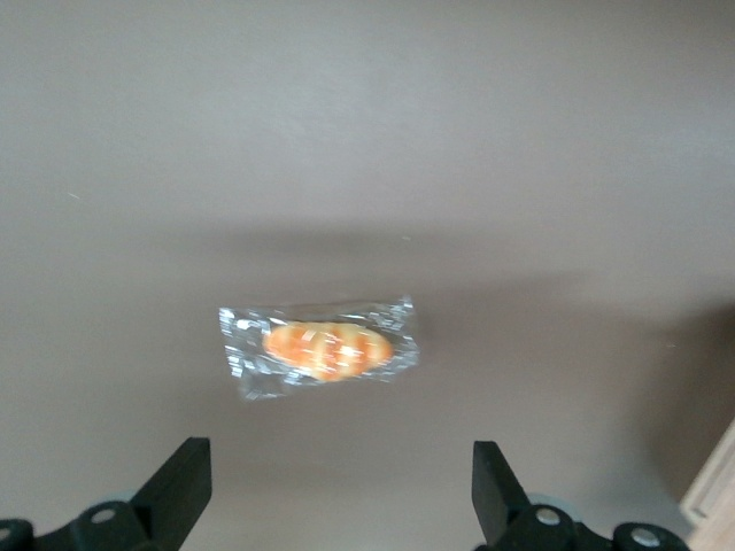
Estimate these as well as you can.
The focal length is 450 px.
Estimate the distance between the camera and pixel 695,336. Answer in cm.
53.4
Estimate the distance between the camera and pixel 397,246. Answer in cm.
47.8
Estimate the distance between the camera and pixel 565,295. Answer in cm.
50.8
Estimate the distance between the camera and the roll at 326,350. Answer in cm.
46.0
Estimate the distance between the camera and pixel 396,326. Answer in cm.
49.2
